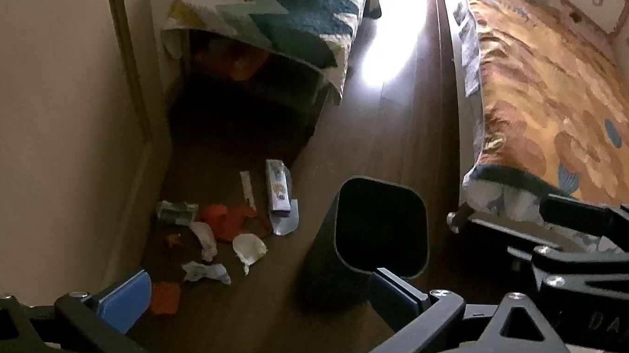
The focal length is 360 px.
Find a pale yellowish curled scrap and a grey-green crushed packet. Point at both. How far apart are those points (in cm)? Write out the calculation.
Pale yellowish curled scrap: at (248, 249), depth ≈ 100.6 cm
Grey-green crushed packet: at (176, 212), depth ≈ 100.3 cm
Difference in the image plane ≈ 23.2 cm
Depth difference = 100.6 - 100.3 = 0.3 cm
Straight-line distance = √(difference in the image plane² + depth difference²) = √(23.2² + 0.3²) = 23.2 cm
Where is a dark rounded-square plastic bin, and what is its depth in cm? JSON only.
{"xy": [380, 232], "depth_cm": 96.1}
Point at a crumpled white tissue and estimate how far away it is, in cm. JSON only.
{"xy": [206, 271], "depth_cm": 95.7}
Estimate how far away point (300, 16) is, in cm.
95.2
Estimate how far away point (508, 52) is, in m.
0.995
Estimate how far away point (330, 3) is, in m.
1.013
